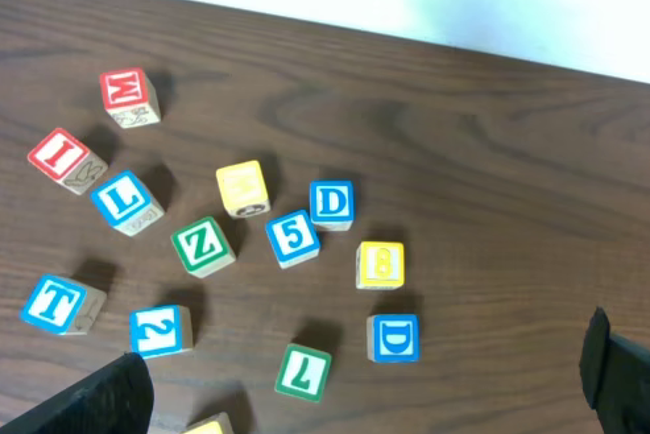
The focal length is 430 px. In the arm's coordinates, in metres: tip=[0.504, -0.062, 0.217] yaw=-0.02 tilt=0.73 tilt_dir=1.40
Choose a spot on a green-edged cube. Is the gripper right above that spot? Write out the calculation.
Green-edged cube: pixel (301, 381)
Spot straight below the gripper: (319, 362)
Error right in the picture: about -0.011 m
Error up in the picture: about -0.012 m
Picture right, in the arm's axes = (cos(yaw), sin(yaw)) = (cos(-0.02), sin(-0.02)) = (1.000, -0.020)
Picture up, in the arm's axes = (-sin(yaw), cos(yaw)) = (0.020, 1.000)
Move = error right * picture right + error up * picture up = -0.011 * (1.000, -0.020) + (-0.012) * (0.020, 1.000) = (-0.011, -0.012) m
New position = tip + move = (0.504, -0.062) + (-0.011, -0.012) = (0.493, -0.074) m
Distance to move = sqrt((-0.011)^2 + (-0.012)^2) = 0.016 m
Lined up (within 0.02 m)? 0.016 < 0.02, so yes
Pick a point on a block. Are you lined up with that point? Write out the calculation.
Block: pixel (63, 158)
Spot straight below the gripper: (319, 362)
Error right in the picture: about -0.178 m
Error up in the picture: about 0.130 m
Picture right, in the arm's axes = (cos(yaw), sin(yaw)) = (cos(-0.02), sin(-0.02)) = (1.000, -0.020)
Picture up, in the arm's axes = (-sin(yaw), cos(yaw)) = (0.020, 1.000)
Move = error right * picture right + error up * picture up = -0.178 * (1.000, -0.020) + 0.130 * (0.020, 1.000) = (-0.175, 0.134) m
New position = tip + move = (0.504, -0.062) + (-0.175, 0.134) = (0.329, 0.072) m
Distance to move = sqrt((-0.175)^2 + 0.134^2) = 0.220 m
Lined up (within 0.02 m)? 0.220 >= 0.02, so no
